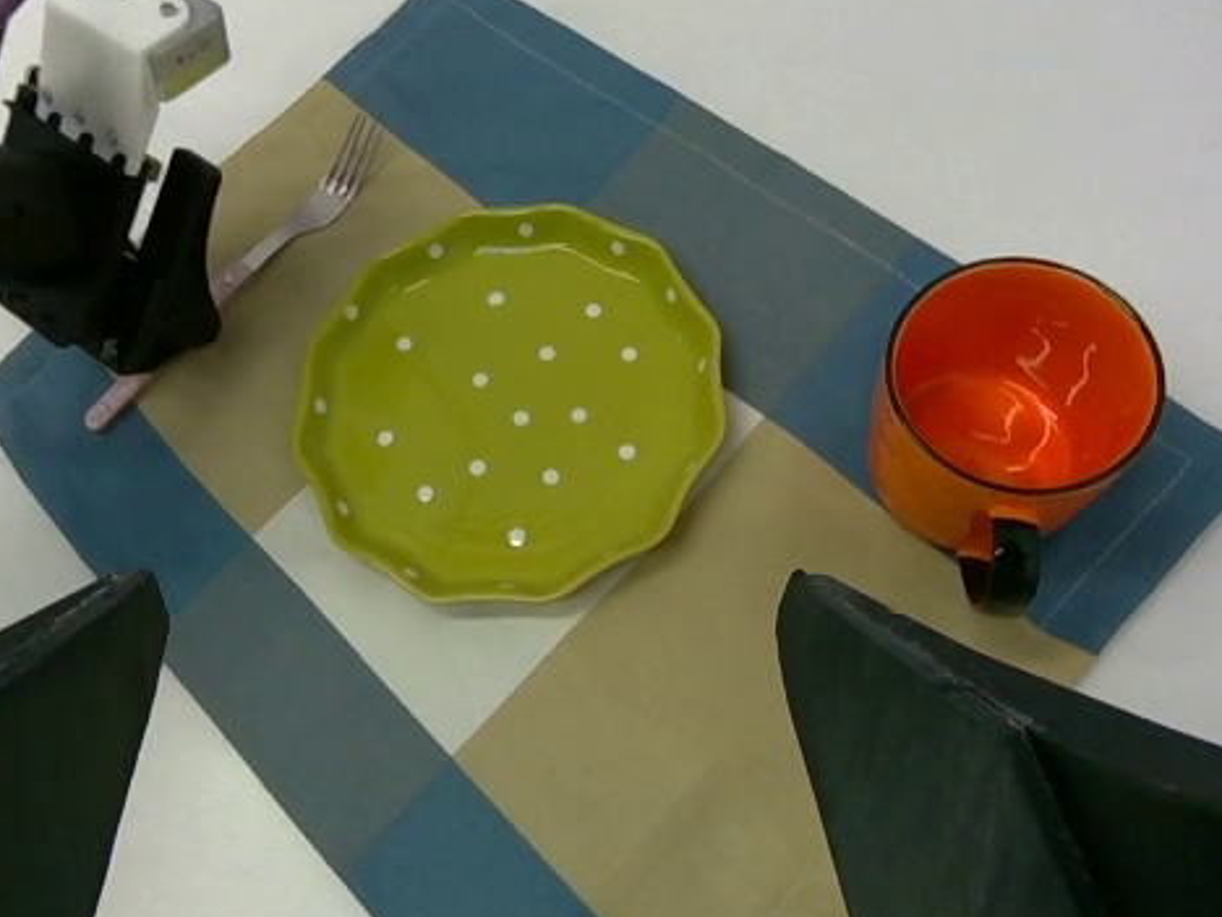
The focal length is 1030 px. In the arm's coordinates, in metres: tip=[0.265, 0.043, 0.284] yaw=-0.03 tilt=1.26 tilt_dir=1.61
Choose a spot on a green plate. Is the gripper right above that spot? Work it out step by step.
Green plate: pixel (510, 427)
Spot straight below the gripper: (628, 769)
Error right in the image: about -0.044 m
Error up in the image: about 0.148 m
Image right, in the arm's axes = (cos(yaw), sin(yaw)) = (cos(-0.03), sin(-0.03)) = (1.000, -0.030)
Image up, in the arm's axes = (-sin(yaw), cos(yaw)) = (0.030, 1.000)
Move = error right * image right + error up * image up = -0.044 * (1.000, -0.030) + 0.148 * (0.030, 1.000) = (-0.040, 0.149) m
New position = tip + move = (0.265, 0.043) + (-0.040, 0.149) = (0.225, 0.192) m
Length of the move = sqrt((-0.040)^2 + 0.149^2) = 0.154 m
Lined up (within 0.02 m)? 0.154 >= 0.02, so no
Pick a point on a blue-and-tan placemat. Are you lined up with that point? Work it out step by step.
Blue-and-tan placemat: pixel (557, 792)
Spot straight below the gripper: (628, 769)
Error right in the image: about -0.028 m
Error up in the image: about -0.009 m
Image right, in the arm's axes = (cos(yaw), sin(yaw)) = (cos(-0.03), sin(-0.03)) = (1.000, -0.030)
Image up, in the arm's axes = (-sin(yaw), cos(yaw)) = (0.030, 1.000)
Move = error right * image right + error up * image up = -0.028 * (1.000, -0.030) + (-0.009) * (0.030, 1.000) = (-0.028, -0.008) m
New position = tip + move = (0.265, 0.043) + (-0.028, -0.008) = (0.237, 0.035) m
Length of the move = sqrt((-0.028)^2 + (-0.008)^2) = 0.029 m
Lined up (within 0.02 m)? 0.029 >= 0.02, so no
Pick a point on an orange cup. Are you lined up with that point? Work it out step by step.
Orange cup: pixel (1022, 395)
Spot straight below the gripper: (628, 769)
Error right in the image: about 0.167 m
Error up in the image: about 0.139 m
Image right, in the arm's axes = (cos(yaw), sin(yaw)) = (cos(-0.03), sin(-0.03)) = (1.000, -0.030)
Image up, in the arm's axes = (-sin(yaw), cos(yaw)) = (0.030, 1.000)
Move = error right * image right + error up * image up = 0.167 * (1.000, -0.030) + 0.139 * (0.030, 1.000) = (0.171, 0.134) m
New position = tip + move = (0.265, 0.043) + (0.171, 0.134) = (0.436, 0.177) m
Length of the move = sqrt(0.171^2 + 0.134^2) = 0.217 m
Lined up (within 0.02 m)? 0.217 >= 0.02, so no
